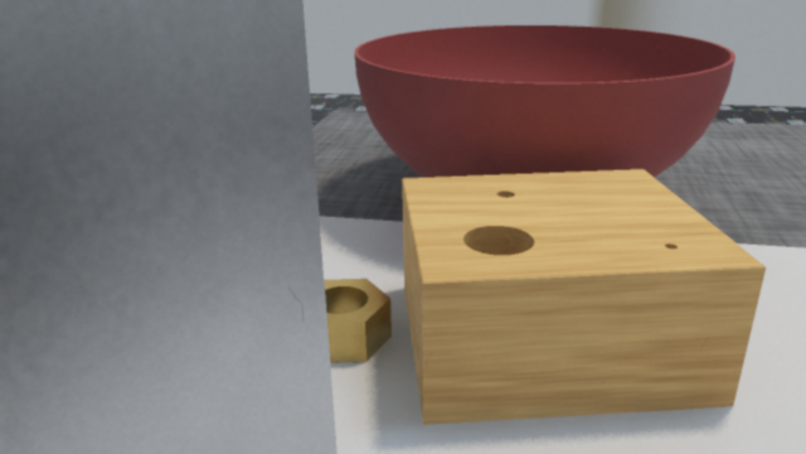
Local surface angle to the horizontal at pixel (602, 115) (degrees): 82
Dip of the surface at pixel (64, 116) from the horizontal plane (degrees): 90
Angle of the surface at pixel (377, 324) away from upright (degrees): 0
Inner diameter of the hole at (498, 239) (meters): 0.027
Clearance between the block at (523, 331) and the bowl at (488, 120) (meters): 0.014
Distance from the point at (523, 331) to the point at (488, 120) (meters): 0.133
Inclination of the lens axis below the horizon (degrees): 24
